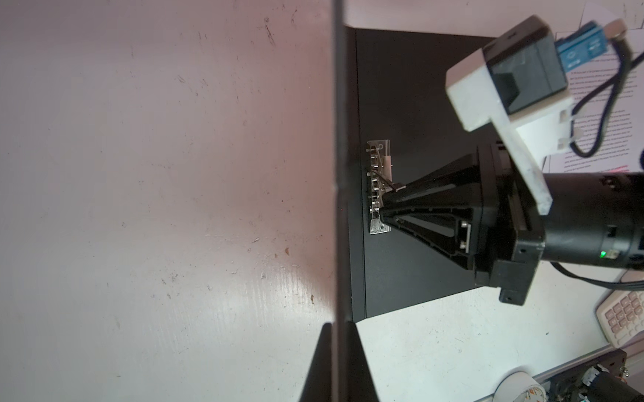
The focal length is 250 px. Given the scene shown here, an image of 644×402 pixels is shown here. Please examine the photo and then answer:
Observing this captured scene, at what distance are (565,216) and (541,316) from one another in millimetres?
377

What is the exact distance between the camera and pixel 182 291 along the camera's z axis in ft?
0.814

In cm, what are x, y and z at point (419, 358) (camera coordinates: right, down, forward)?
(13.7, 20.7, 34.3)

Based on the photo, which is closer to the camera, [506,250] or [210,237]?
[506,250]

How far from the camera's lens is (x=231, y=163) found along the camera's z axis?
23.9cm

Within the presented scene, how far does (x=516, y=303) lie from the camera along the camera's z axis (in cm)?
15.8

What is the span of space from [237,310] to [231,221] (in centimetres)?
9.1

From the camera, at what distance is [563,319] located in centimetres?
41.4

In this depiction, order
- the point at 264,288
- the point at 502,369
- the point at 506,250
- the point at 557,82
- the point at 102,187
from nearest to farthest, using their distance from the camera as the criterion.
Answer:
the point at 557,82
the point at 506,250
the point at 102,187
the point at 264,288
the point at 502,369

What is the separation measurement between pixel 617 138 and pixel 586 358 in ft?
1.267

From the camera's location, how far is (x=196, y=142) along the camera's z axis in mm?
228

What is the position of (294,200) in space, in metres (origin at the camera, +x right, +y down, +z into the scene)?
(-0.028, 0.000, 0.259)

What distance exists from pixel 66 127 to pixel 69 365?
200 millimetres

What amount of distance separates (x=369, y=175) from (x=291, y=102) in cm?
10.8

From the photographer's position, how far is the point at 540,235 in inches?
5.06

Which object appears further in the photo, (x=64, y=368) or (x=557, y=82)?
(x=64, y=368)

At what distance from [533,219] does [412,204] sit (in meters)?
0.076

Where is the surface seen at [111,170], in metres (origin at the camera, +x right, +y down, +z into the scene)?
(-0.178, -0.024, 0.217)

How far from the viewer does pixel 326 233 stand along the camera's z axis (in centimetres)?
27.4

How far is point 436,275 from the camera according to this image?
1.057ft

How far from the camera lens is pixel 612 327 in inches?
17.07

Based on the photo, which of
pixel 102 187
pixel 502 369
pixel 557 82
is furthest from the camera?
pixel 502 369

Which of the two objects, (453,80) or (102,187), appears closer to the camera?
(453,80)
